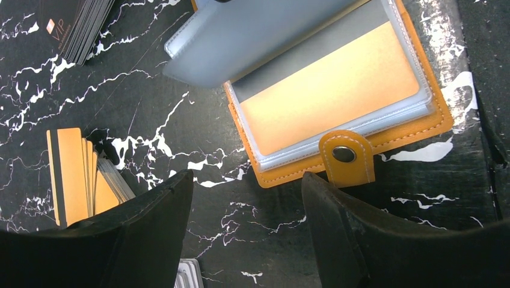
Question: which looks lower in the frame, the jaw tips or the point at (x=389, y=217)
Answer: The point at (x=389, y=217) is lower in the frame.

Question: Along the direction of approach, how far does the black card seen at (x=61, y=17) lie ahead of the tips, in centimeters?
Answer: 14.1 centimeters in the pointing direction.

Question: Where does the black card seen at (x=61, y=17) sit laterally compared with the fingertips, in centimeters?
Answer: Close to 15.8 centimeters to the left.

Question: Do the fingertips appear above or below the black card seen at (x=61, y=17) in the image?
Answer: The fingertips appear below the black card seen at (x=61, y=17) in the image.

